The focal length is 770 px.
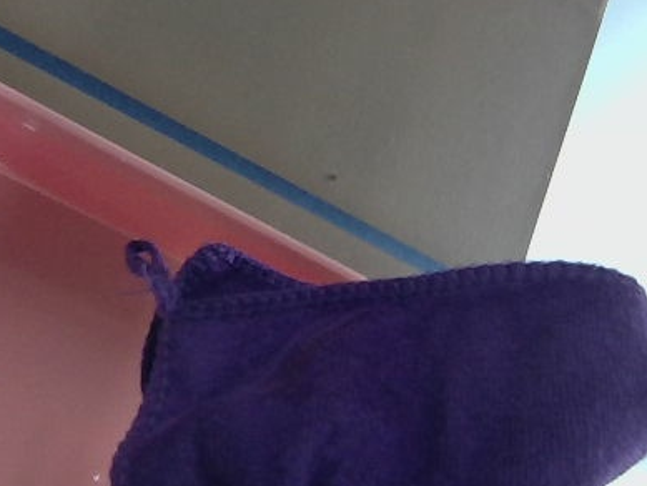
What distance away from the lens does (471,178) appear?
490mm

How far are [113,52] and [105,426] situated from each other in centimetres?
19.1

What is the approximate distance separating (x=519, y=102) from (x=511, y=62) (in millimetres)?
27

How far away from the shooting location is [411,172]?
47.0 cm

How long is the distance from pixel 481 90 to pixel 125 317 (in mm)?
269

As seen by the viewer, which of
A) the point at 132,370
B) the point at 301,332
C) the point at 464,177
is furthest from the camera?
the point at 464,177

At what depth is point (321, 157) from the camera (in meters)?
0.44

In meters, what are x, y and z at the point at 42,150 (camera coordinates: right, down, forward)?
(-0.117, -0.039, 0.317)

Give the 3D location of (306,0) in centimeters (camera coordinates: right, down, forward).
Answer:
(-1.0, -14.2, 44.9)

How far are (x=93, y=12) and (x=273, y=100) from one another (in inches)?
4.20

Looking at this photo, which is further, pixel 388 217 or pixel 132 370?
pixel 388 217

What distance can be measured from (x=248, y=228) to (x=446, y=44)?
23.3 cm

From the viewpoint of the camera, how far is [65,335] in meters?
0.37

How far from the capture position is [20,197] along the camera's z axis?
36.6 centimetres

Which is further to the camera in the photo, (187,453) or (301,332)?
(301,332)

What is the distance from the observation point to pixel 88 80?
15.34 inches

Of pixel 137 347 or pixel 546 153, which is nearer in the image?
pixel 137 347

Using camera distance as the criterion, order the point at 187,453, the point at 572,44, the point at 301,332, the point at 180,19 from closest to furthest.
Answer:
the point at 187,453
the point at 301,332
the point at 180,19
the point at 572,44

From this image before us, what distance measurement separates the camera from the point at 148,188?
12.33 inches

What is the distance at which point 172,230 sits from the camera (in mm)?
355

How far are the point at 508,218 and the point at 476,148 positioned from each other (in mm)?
50

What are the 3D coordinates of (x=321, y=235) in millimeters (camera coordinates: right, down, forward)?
(-1, -4, 440)

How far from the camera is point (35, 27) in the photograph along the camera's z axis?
14.97 inches
